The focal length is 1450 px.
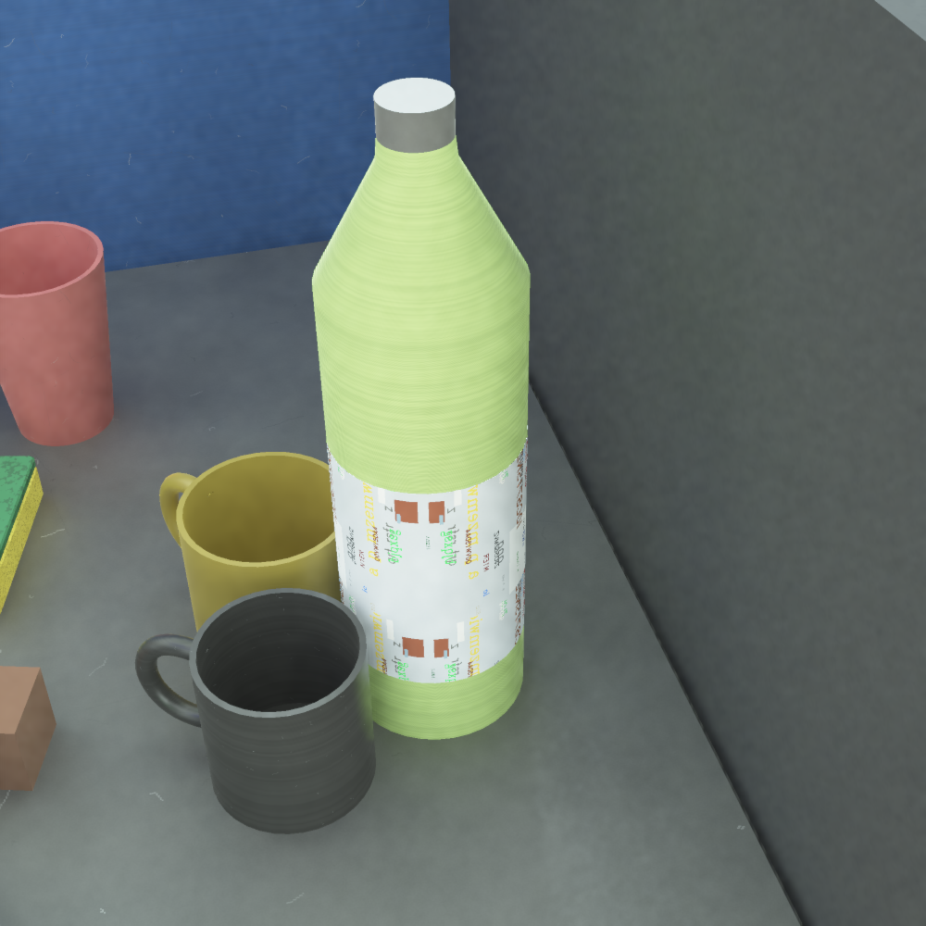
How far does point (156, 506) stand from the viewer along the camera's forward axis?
0.835 m

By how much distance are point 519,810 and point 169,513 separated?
9.61 inches

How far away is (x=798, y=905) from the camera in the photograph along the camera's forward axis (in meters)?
0.634

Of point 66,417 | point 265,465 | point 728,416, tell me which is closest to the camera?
point 728,416

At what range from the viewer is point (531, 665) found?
0.736 meters

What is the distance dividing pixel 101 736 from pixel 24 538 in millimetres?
154

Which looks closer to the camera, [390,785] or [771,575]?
[771,575]

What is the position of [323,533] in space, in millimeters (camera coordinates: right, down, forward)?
(-73, 37, 762)

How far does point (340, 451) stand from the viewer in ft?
2.003

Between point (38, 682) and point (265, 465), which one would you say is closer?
point (38, 682)

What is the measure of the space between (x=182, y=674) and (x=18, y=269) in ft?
0.949

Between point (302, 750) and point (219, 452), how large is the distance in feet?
0.956

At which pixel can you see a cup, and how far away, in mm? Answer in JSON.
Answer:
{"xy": [55, 332], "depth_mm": 821}

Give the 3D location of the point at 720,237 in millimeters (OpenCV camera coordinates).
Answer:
(105, -92, 591)

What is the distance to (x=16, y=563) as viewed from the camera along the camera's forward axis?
31.22 inches

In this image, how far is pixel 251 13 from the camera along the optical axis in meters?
0.959

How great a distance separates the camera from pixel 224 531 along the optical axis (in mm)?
755

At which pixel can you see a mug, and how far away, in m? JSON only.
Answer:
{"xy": [276, 673], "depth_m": 0.698}

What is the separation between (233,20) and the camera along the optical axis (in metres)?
0.959
